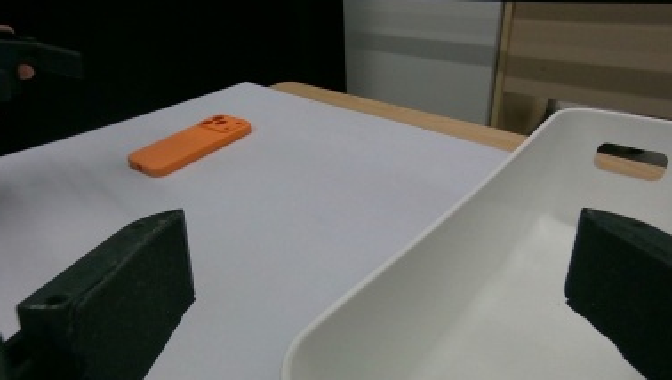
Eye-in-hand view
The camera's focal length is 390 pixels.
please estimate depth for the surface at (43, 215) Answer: 38.8 cm.
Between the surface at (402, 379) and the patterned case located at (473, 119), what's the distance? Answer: No patterned case in view, so I can't say.
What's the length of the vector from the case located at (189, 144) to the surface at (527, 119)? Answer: 165.4 cm.
